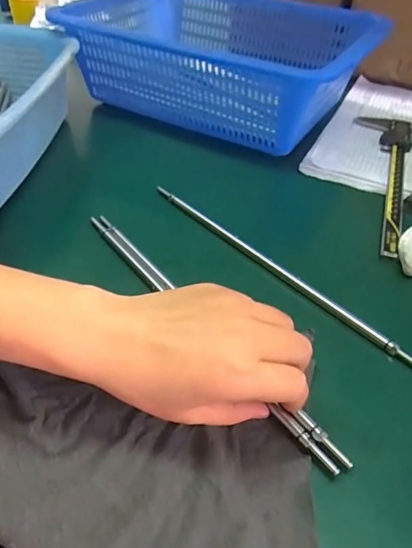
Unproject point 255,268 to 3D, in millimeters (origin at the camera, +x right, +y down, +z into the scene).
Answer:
(42, -5, 387)

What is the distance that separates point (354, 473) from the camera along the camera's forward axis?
254mm

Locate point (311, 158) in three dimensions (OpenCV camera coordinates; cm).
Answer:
(11.8, -12.9, 50.8)

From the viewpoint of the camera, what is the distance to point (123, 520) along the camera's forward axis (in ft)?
0.735

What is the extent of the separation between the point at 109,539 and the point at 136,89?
498 mm

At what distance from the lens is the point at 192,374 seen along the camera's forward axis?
0.710 feet

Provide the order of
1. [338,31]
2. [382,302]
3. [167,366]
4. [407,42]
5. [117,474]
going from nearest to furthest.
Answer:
[167,366]
[117,474]
[382,302]
[338,31]
[407,42]

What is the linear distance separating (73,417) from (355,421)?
0.562 ft

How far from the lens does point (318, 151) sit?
20.44 inches

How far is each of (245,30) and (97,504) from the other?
0.635 meters

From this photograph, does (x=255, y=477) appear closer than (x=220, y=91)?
Yes

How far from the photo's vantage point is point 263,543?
22.3 centimetres

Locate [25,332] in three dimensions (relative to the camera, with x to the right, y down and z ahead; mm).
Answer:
(-88, 28, 218)

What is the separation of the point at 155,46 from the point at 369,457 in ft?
1.399

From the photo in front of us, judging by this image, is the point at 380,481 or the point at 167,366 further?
the point at 380,481

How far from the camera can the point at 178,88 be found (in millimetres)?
532

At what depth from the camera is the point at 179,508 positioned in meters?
0.232

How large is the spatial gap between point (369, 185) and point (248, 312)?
0.973ft

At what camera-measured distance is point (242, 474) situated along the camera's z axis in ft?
0.812

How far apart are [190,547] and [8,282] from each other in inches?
6.35

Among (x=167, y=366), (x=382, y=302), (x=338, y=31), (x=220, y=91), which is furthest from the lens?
(x=338, y=31)

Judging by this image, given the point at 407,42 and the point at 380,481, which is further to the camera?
the point at 407,42

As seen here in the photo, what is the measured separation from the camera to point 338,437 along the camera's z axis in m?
0.271
